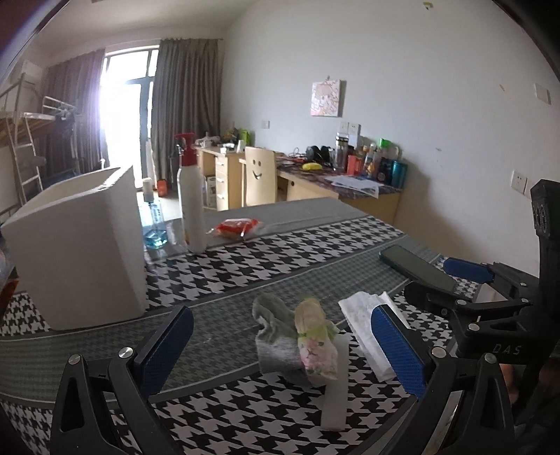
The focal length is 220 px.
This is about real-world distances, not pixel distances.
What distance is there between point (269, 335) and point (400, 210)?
46.47 inches

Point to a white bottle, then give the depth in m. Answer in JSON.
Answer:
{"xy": [191, 207], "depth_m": 0.306}

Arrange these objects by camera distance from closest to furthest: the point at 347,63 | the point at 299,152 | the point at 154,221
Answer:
the point at 154,221
the point at 347,63
the point at 299,152

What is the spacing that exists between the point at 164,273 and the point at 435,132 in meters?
1.251

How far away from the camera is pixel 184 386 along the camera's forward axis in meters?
0.152

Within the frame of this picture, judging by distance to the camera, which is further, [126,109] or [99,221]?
[126,109]

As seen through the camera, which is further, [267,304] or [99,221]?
[267,304]

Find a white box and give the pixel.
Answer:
(77, 245)

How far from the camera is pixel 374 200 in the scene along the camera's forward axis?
85.6 cm

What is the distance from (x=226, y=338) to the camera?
0.208 m

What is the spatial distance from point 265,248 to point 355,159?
97.9cm

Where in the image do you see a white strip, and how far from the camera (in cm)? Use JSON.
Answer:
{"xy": [336, 389], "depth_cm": 15.8}

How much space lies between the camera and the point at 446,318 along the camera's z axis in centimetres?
9.8

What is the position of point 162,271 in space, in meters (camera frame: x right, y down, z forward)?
(-0.184, 0.042, 0.295)

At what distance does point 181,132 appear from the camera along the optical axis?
2894mm

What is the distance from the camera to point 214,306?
0.249m

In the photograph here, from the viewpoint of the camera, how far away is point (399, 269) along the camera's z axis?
13.07 inches

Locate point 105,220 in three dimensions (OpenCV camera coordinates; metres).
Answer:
(-0.159, -0.021, 0.146)

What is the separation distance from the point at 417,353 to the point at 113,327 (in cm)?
29.0

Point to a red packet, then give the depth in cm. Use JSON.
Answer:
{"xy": [235, 228], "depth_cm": 39.0}

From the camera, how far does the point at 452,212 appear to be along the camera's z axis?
2.737 ft
